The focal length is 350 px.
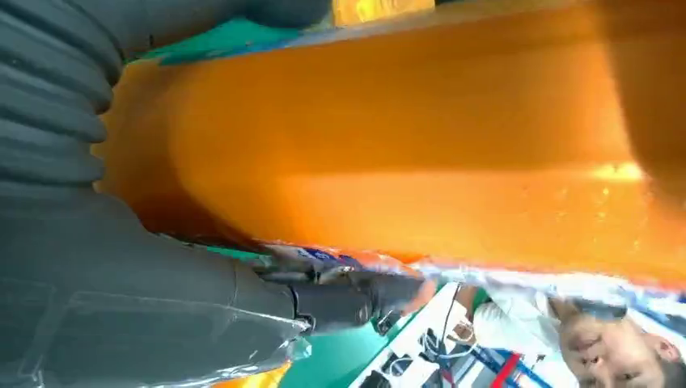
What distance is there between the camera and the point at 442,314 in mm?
833

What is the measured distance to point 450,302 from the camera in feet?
2.682

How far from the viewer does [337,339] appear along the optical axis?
2.005 ft
